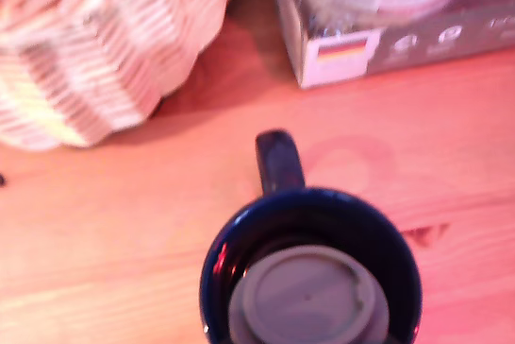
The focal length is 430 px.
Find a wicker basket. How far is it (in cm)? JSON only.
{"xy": [89, 64], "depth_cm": 17.4}
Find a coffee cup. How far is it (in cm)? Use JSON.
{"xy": [310, 234], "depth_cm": 18.8}
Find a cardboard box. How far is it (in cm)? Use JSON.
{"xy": [427, 37], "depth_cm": 24.0}
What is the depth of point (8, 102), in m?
0.18
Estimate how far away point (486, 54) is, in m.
0.28
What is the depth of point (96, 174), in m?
0.26
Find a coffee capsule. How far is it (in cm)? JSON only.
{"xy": [308, 304], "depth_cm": 9.0}
